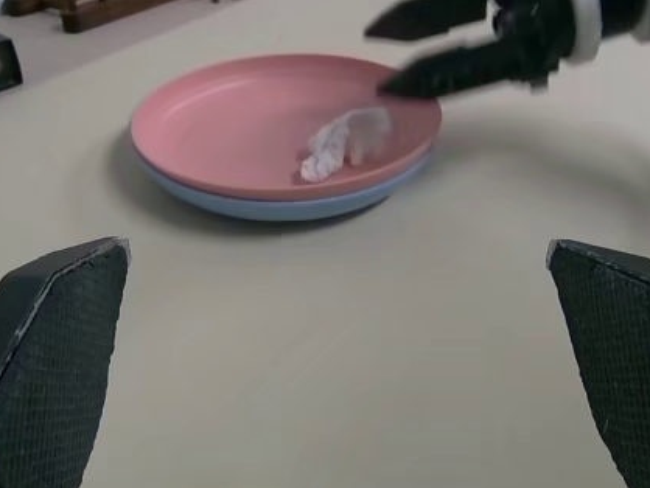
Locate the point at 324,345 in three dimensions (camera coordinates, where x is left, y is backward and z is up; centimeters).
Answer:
(0.1, -26.8, -4.4)

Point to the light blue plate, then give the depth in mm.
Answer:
[283,205], 316 mm

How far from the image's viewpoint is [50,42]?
0.569 m

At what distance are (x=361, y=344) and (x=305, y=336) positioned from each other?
2.4cm

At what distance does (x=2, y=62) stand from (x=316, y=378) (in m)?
0.394

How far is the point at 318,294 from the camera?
29.2cm

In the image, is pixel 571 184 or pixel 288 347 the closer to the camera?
pixel 288 347

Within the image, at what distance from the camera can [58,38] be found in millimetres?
582

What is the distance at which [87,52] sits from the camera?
0.550m

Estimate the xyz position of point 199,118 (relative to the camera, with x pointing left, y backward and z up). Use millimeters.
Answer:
(87, -416, 87)

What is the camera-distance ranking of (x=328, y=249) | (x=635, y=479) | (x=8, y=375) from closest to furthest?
(x=8, y=375)
(x=635, y=479)
(x=328, y=249)

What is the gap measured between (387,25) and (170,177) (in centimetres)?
17.5

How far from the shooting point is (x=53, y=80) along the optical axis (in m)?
0.492

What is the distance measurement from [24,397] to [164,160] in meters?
0.310

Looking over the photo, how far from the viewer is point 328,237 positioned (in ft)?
1.073

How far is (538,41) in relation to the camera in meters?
0.323

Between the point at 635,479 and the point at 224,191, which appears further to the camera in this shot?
the point at 224,191

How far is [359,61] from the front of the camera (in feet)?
1.461
